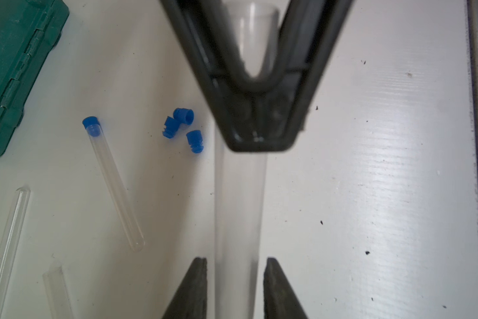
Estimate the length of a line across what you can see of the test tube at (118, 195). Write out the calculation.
True size ≈ 16.2 cm
Edge pixels: (88, 117), (140, 250)
Size in pixels = √((140 - 88)² + (250 - 117)²) = 143 px
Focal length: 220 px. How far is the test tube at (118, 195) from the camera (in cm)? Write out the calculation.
Depth = focal length · true size / size in pixels = 220 · 16.2 / 143 = 24.9 cm
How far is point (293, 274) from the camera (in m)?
0.188
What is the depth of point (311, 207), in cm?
19.9
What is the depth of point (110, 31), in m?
0.314
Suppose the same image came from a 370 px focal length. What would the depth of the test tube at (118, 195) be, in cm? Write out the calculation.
Depth = focal length · true size / size in pixels = 370 · 16.2 / 143 = 41.9 cm
